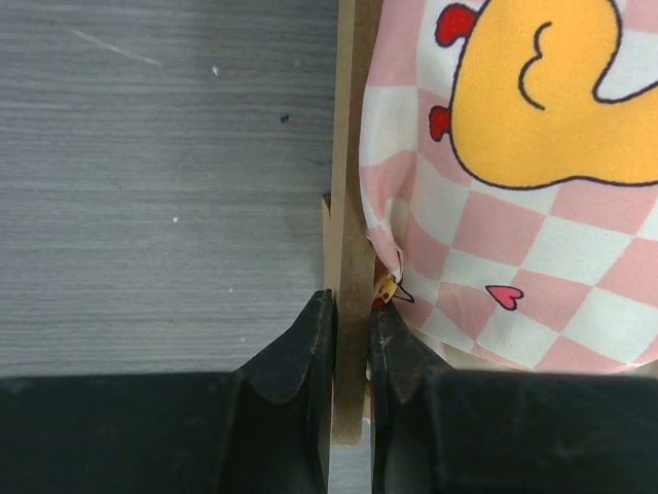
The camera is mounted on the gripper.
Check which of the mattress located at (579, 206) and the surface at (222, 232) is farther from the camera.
It would be the surface at (222, 232).
